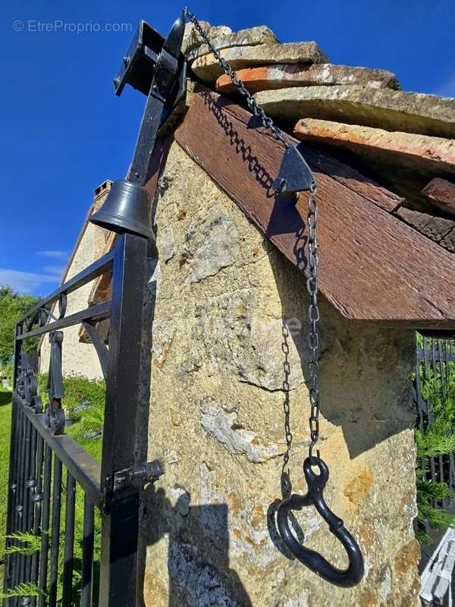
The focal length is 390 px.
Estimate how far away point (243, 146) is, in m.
0.84
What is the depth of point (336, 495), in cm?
81.5
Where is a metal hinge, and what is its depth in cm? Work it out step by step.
Location: (138, 476)
Edges: (112, 484), (163, 467)
Span in the image = √((163 - 112)² + (484 - 467)²) = 54 px
Real span ≈ 9.8 cm
Depth = focal length · real span / span in the image = 390 · 9.8 / 54 = 70.8 cm
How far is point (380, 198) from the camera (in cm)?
67.2
